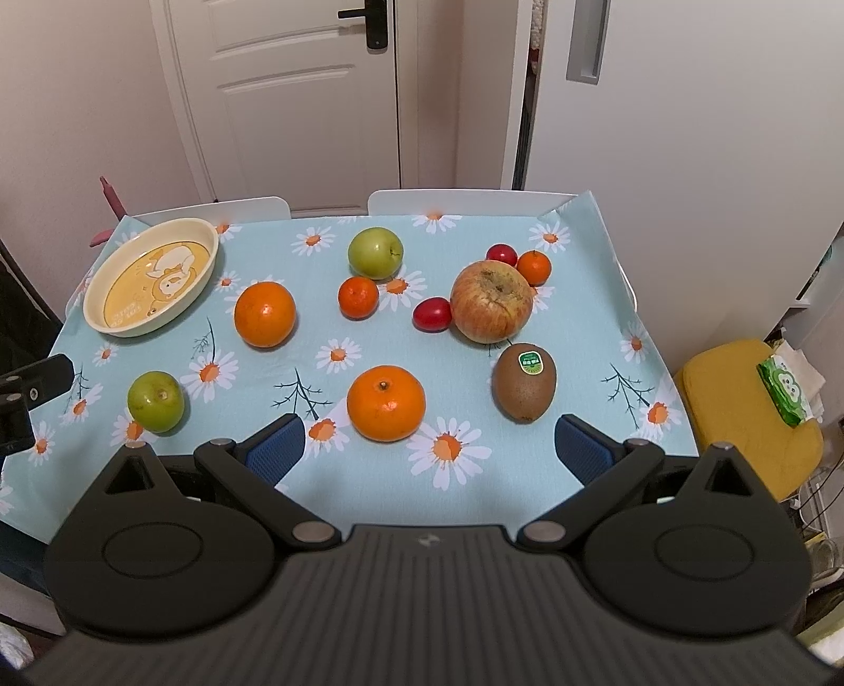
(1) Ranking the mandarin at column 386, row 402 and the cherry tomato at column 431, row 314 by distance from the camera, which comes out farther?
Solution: The cherry tomato is deeper.
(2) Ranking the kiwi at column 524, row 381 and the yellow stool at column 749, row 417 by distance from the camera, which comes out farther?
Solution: The yellow stool is deeper.
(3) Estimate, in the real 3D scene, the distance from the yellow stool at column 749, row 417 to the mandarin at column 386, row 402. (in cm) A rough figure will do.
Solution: Roughly 83 centimeters.
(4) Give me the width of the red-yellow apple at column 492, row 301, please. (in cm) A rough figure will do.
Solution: About 7 centimeters across.
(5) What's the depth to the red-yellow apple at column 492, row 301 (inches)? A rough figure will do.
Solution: I'd estimate 12 inches.
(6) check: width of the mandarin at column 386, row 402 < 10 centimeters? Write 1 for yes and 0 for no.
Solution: 1
